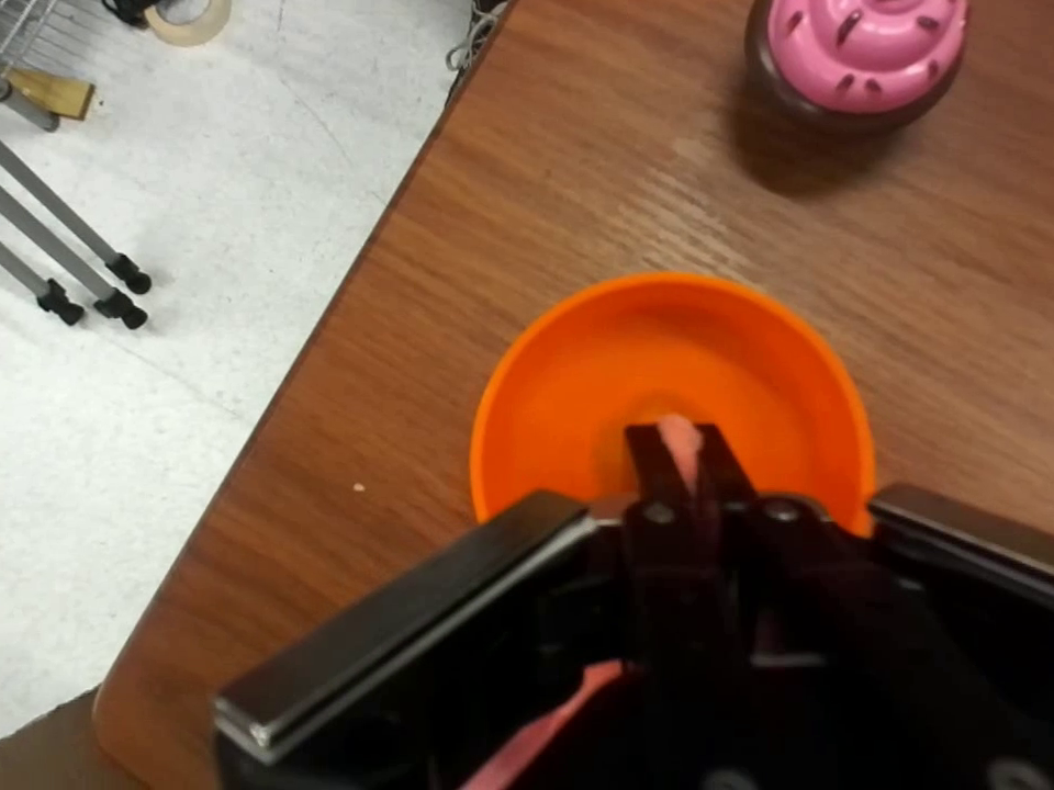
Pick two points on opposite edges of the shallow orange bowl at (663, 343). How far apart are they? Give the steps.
Actual span: about 8.4 cm
Edge pixels: (484, 393), (861, 406)
Span in pixels = sqrt((861 - 484)^2 + (406 - 393)^2) = 377 px
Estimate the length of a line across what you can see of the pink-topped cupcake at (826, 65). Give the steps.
Actual span: about 4.6 cm
Edge pixels: (751, 65), (957, 65)
Span in pixels = 957 - 751 = 206 px
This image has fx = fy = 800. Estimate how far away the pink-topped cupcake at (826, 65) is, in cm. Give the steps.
Distance = focal length * actual span / span in pixels = 800 * 4.6 / 206 = 17.9 cm
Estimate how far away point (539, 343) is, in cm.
18.8
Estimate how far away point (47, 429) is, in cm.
103.1
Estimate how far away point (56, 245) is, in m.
0.890
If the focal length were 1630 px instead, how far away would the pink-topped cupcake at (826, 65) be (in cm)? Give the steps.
Distance = focal length * actual span / span in pixels = 1630 * 4.6 / 206 = 36.4 cm
